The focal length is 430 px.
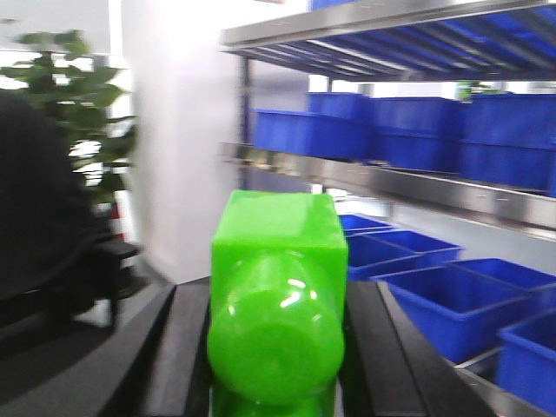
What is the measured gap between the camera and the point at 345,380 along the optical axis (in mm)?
90

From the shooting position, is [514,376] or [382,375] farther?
[514,376]

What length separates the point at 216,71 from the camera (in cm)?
253.0

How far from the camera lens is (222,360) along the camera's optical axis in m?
0.08

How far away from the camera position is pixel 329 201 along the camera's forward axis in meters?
0.12

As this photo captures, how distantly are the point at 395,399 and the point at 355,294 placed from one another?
0.103 feet

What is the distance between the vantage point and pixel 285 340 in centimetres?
8.0

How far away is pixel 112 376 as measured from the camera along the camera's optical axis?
2.89 inches

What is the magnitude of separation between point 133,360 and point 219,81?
2566mm

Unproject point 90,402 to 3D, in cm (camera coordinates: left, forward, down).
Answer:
(2.7, 6.6, 3.3)

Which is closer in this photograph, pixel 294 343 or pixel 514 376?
pixel 294 343

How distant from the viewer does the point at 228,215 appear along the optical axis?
0.342 ft

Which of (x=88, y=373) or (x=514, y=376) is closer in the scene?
(x=88, y=373)

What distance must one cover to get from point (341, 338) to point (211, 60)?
255.8 cm

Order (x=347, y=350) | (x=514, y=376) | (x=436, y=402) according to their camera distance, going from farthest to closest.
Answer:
(x=514, y=376)
(x=347, y=350)
(x=436, y=402)

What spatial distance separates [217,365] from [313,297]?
23mm

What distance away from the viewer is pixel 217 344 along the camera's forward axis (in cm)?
8.3

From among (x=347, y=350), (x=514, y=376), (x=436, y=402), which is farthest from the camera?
(x=514, y=376)

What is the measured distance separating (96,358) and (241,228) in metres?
0.04

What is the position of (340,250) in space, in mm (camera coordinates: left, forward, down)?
(-15, 89, 13)

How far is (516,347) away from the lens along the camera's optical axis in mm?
1173

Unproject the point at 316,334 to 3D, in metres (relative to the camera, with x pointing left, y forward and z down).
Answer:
(-0.009, 0.080, 0.027)

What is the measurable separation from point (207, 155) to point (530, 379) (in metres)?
1.91
